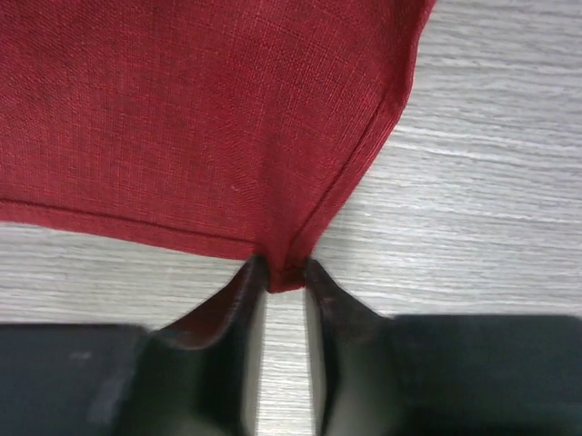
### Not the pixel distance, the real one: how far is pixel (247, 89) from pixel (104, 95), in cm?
4.8 cm.

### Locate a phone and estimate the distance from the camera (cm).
Not in view.

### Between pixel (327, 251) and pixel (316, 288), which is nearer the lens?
Pixel (316, 288).

